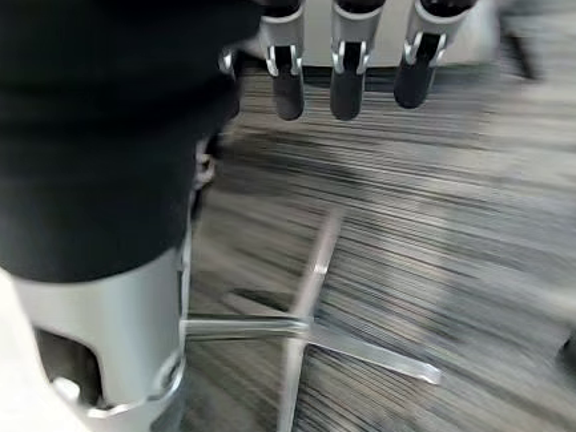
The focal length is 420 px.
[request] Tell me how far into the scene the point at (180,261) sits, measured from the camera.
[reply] around 3.5 inches
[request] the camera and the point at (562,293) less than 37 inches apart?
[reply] yes
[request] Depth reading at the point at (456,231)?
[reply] around 26.8 inches
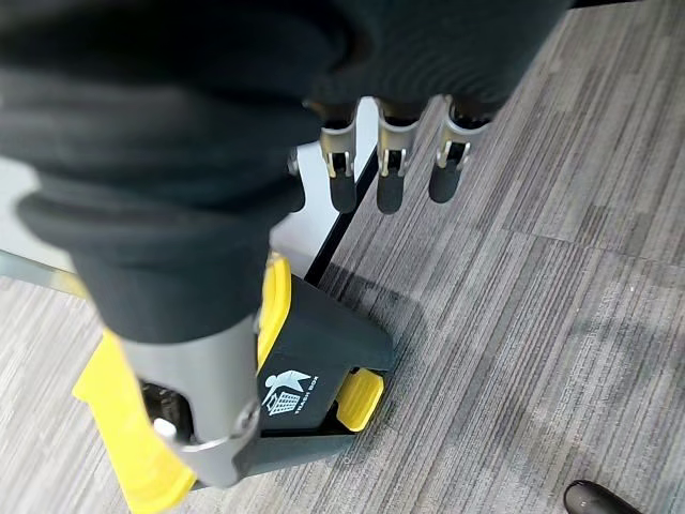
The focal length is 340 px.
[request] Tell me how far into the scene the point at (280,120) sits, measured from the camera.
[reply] around 1.9 inches
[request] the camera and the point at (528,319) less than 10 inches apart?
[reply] no
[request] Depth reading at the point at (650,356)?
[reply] around 19.3 inches
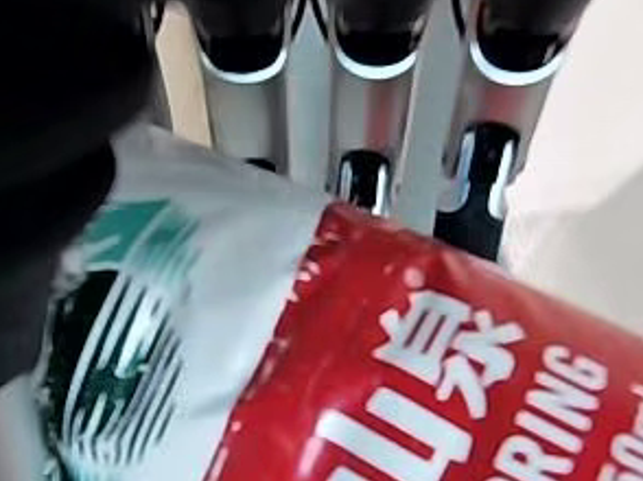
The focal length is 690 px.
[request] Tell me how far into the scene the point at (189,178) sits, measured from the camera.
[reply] around 4.1 inches
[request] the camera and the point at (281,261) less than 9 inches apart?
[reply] yes
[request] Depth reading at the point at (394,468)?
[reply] around 3.3 inches
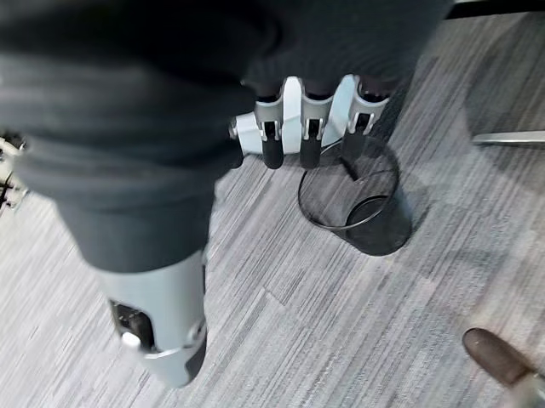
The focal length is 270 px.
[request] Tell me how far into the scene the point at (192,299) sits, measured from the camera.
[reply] around 2.7 inches
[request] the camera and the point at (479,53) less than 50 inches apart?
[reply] yes
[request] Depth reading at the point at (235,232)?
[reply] around 39.6 inches
